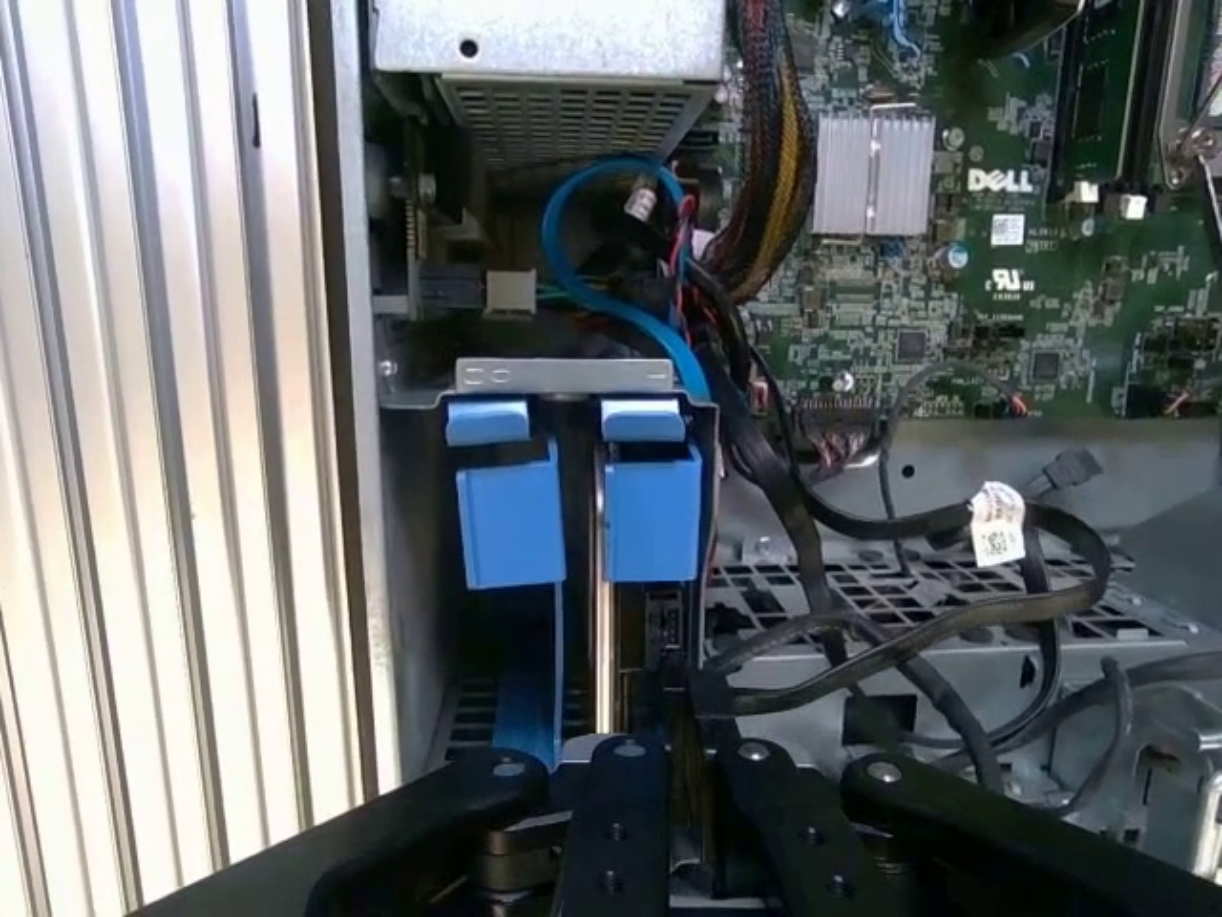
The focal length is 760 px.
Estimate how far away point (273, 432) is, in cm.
30.2
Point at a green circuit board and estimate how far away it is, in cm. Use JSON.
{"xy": [1089, 306], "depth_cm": 29.8}
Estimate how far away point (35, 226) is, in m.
0.28
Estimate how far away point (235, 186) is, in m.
0.28
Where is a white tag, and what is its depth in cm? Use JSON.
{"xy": [999, 507], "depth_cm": 19.3}
